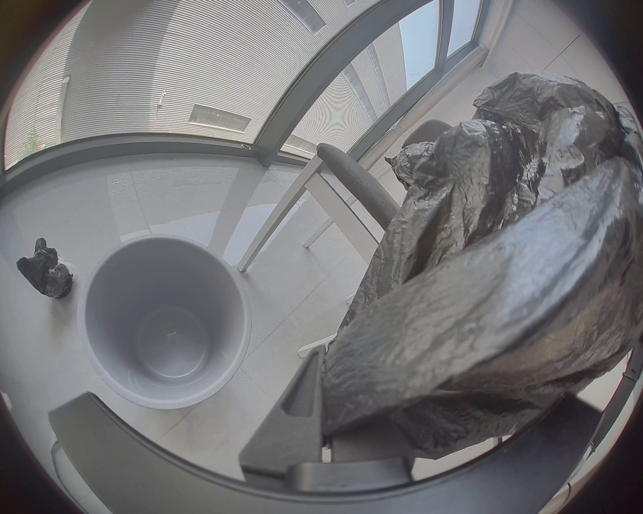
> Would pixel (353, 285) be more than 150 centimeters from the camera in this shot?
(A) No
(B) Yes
A
